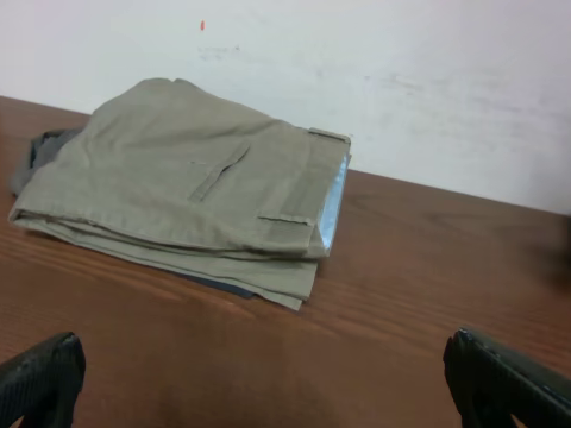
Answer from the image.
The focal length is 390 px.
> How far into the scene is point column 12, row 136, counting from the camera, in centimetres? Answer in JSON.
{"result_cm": 50.9}
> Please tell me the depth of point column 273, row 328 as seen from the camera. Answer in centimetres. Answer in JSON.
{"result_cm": 31.3}
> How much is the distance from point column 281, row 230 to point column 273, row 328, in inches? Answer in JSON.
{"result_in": 3.2}
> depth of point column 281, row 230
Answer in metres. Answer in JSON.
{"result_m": 0.331}
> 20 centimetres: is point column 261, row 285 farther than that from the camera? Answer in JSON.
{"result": true}
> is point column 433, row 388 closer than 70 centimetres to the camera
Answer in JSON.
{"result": true}
